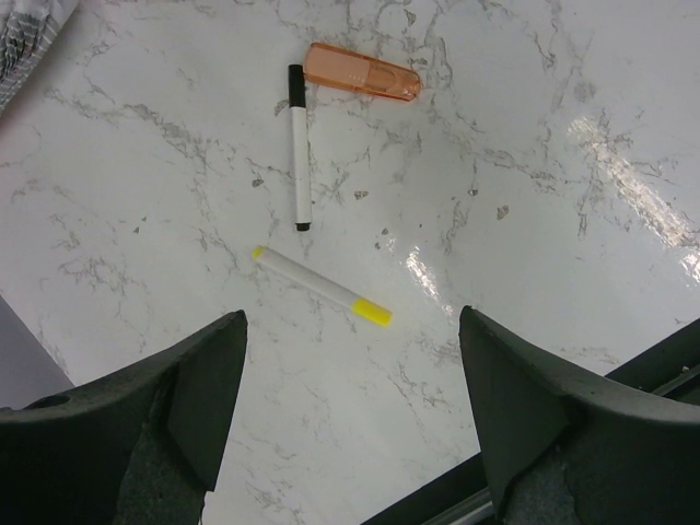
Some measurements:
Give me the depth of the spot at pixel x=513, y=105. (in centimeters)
The depth is 29.1 centimeters.
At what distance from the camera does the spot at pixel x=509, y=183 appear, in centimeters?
Roughly 30.1 centimeters.
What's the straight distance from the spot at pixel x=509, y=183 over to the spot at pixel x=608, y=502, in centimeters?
About 26.3 centimeters, straight-line.
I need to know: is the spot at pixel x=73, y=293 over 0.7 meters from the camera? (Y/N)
N
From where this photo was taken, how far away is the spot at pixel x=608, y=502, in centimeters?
Estimated at 6.4 centimeters.
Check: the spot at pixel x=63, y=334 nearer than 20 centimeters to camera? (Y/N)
N
